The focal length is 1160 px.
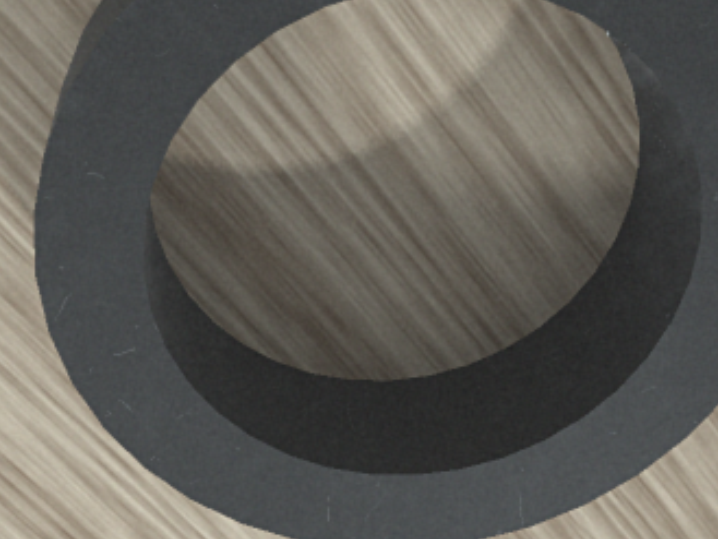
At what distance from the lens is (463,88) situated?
175 millimetres

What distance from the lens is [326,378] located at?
7.79 inches

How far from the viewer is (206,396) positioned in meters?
0.17

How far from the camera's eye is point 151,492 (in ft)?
0.68

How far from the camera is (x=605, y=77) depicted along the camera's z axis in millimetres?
178

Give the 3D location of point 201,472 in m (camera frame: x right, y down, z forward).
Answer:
(-0.023, 0.030, 0.175)

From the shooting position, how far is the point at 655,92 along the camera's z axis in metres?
0.16

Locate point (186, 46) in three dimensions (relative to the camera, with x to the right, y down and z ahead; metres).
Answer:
(-0.021, -0.027, 0.141)

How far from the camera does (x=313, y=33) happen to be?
16.8 centimetres

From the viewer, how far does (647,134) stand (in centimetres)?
18.0

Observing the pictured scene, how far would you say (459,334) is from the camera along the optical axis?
0.20m
